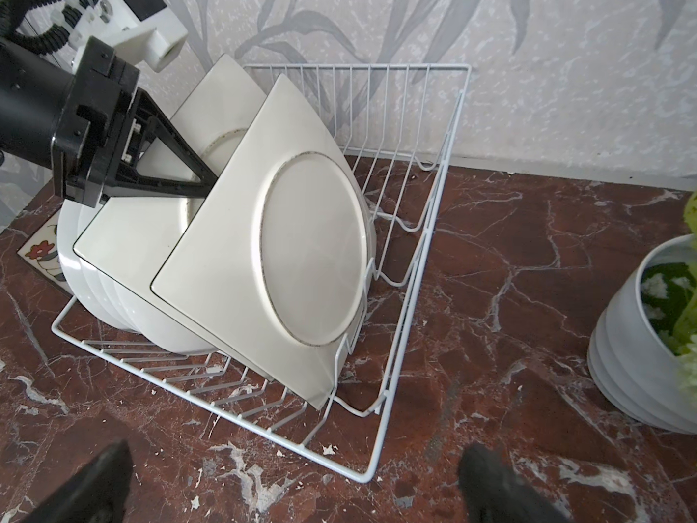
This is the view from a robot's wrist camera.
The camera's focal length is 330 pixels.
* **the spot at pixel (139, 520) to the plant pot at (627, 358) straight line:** 45.2 centimeters.
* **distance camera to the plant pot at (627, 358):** 29.1 centimeters.
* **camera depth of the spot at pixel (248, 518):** 30.1 centimeters.
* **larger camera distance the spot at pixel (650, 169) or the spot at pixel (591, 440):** The spot at pixel (650, 169).
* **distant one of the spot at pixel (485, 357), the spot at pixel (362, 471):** The spot at pixel (485, 357).
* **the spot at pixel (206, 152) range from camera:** 25.1 centimeters.
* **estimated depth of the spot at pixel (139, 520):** 29.8 centimeters.
